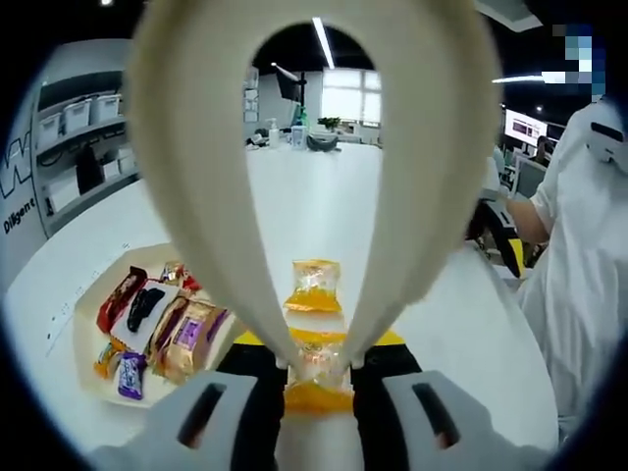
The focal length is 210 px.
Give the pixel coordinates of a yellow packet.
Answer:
(316, 365)

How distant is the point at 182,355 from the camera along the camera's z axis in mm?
103

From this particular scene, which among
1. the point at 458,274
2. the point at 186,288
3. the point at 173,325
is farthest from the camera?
the point at 458,274

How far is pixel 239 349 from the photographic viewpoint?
0.076 metres

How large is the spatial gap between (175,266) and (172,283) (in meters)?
0.035

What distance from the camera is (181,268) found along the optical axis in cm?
19.3

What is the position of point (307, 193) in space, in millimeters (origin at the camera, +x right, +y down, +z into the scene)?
(-24, -88, 447)

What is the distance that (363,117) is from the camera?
13.660ft

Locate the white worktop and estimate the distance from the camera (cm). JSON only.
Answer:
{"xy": [314, 211], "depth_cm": 36.6}

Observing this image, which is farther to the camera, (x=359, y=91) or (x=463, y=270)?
(x=359, y=91)

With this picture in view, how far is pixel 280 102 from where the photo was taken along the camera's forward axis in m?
3.706

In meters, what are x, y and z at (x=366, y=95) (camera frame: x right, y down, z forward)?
(1.126, -3.251, 3.985)

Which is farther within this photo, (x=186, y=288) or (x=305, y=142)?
(x=305, y=142)

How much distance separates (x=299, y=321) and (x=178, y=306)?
10.8cm

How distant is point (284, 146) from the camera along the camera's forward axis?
1201 millimetres

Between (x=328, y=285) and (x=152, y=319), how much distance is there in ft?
0.531

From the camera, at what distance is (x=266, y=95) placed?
3.619m

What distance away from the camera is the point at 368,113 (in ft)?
13.521

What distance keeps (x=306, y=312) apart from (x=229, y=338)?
7.2cm
